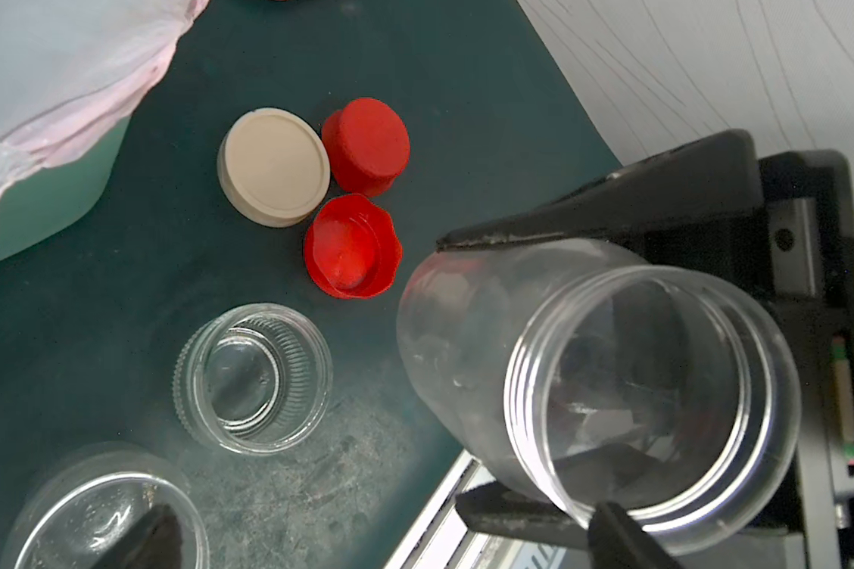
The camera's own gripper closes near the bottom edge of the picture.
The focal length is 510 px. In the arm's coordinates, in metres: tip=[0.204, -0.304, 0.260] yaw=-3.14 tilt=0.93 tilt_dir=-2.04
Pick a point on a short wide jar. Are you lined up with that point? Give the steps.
Short wide jar: at (253, 374)
Going straight down, the gripper lands at: (162, 466)
Offset right in the image ~ 0.050 m
Offset up in the image ~ 0.052 m
Image right, in the arm's axes = (cos(yaw), sin(yaw)) = (cos(-3.14), sin(-3.14)) = (-1.000, -0.002)
Image up, in the arm's axes = (-sin(yaw), cos(yaw)) = (0.002, -1.000)
Move = offset right * image right + offset up * image up = 0.050 * (-1.000, -0.002) + 0.052 * (0.002, -1.000) = (-0.050, -0.052) m
Goal = tip + move = (0.204, -0.304) + (-0.050, -0.052) = (0.154, -0.356) m
Length of the move = sqrt((-0.050)**2 + (-0.052)**2) = 0.072 m
Lined up (within 0.02 m)? 0.072 >= 0.02, so no
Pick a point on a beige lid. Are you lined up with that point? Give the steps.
Beige lid: at (275, 166)
Going straight down, the gripper lands at: (162, 466)
Offset right in the image ~ 0.048 m
Offset up in the image ~ 0.185 m
Image right, in the arm's axes = (cos(yaw), sin(yaw)) = (cos(-3.14), sin(-3.14)) = (-1.000, -0.002)
Image up, in the arm's axes = (-sin(yaw), cos(yaw)) = (0.002, -1.000)
Move = offset right * image right + offset up * image up = 0.048 * (-1.000, -0.002) + 0.185 * (0.002, -1.000) = (-0.048, -0.185) m
Goal = tip + move = (0.204, -0.304) + (-0.048, -0.185) = (0.156, -0.489) m
Length of the move = sqrt((-0.048)**2 + (-0.185)**2) = 0.191 m
Lined up (within 0.02 m)? 0.191 >= 0.02, so no
